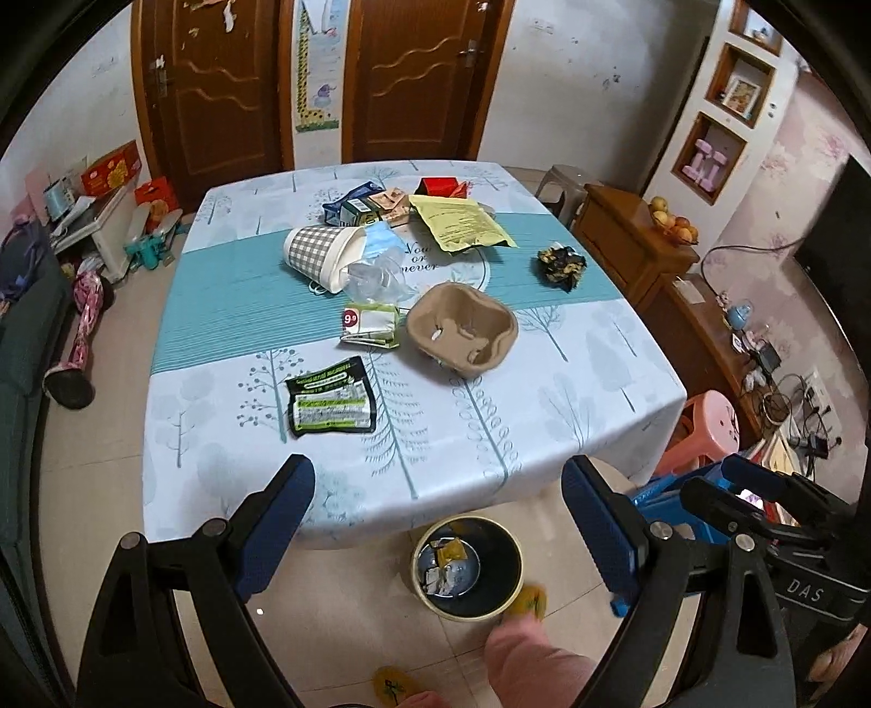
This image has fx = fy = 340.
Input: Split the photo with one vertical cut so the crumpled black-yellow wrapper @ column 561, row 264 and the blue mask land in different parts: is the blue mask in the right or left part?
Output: left
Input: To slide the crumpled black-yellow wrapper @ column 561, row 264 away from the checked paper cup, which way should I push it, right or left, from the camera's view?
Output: right
